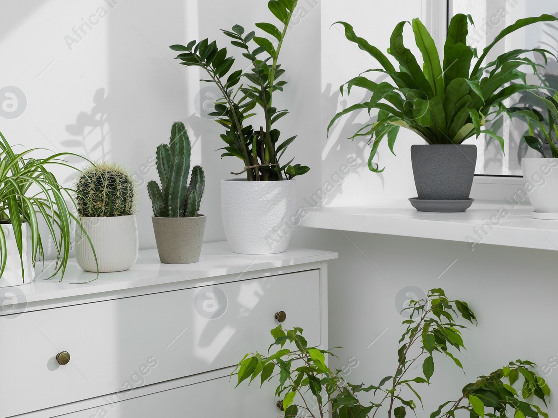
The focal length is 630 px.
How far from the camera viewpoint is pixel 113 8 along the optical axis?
5.52 feet

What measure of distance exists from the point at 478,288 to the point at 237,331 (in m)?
0.61

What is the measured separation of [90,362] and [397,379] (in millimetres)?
757

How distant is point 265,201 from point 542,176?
660mm

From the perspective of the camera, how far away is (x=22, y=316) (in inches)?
47.2

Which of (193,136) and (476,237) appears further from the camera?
(193,136)

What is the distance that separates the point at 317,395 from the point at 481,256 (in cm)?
55

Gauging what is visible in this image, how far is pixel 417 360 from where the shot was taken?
1.68 metres

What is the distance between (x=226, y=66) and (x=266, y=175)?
30 cm

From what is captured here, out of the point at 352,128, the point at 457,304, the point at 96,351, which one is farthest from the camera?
the point at 352,128

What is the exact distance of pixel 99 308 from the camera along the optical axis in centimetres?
129

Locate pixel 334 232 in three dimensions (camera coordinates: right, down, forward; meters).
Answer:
(0.17, 0.07, 1.92)

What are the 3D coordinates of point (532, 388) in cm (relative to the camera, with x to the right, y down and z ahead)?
(55, 39, 135)

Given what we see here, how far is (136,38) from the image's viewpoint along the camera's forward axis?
1724 mm

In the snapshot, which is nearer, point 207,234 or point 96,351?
point 96,351

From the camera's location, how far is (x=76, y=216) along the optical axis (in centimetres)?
149

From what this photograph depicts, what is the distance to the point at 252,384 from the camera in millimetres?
1540

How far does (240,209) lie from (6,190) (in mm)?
564

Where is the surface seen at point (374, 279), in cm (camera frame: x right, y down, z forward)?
(28, 20, 181)

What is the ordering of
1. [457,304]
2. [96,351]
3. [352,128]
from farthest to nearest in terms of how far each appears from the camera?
[352,128]
[457,304]
[96,351]

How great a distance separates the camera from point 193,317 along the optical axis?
56.3 inches

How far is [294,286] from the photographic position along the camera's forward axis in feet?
5.26

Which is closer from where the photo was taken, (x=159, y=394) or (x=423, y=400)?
(x=159, y=394)
